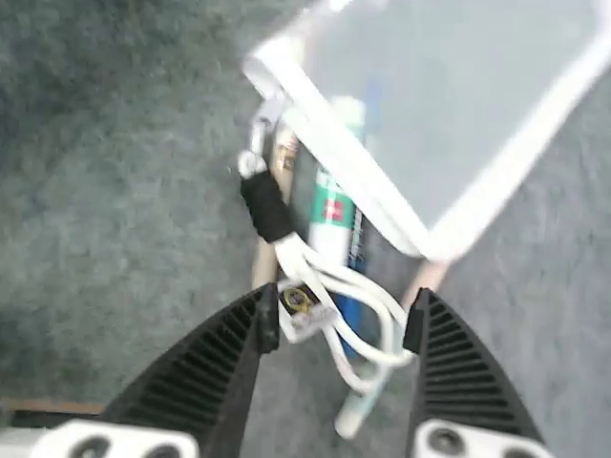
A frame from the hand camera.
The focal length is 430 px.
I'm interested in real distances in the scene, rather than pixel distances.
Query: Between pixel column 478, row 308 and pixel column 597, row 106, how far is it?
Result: 5.8 inches.
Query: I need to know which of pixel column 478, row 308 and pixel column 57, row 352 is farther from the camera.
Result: Pixel column 478, row 308.
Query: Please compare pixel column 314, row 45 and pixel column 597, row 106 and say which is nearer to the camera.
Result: Pixel column 314, row 45.
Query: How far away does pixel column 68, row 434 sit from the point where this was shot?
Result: 2.8 inches.
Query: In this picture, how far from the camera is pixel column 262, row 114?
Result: 8.0 inches.
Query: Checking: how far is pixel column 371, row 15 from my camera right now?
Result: 8.8 inches.
